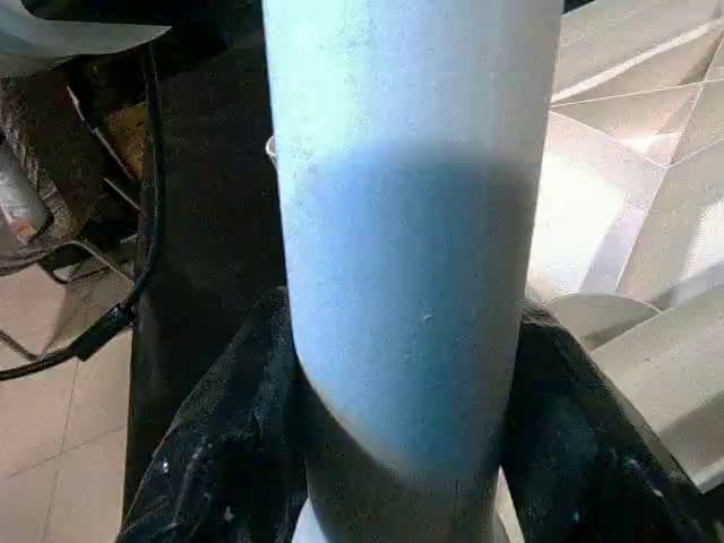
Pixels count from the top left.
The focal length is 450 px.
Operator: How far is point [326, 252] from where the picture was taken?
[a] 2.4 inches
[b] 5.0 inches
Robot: a
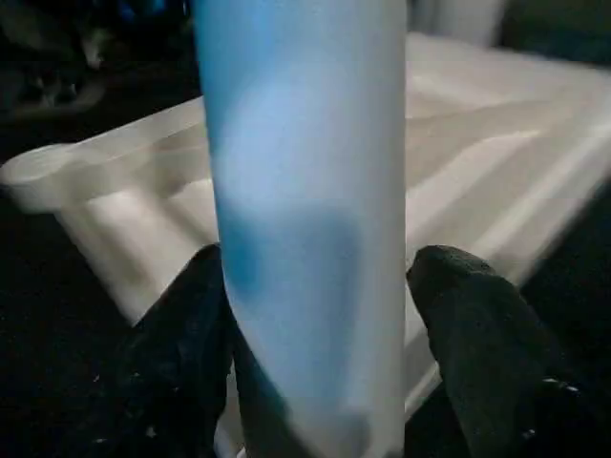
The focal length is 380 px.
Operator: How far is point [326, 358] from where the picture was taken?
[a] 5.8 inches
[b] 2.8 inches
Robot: b
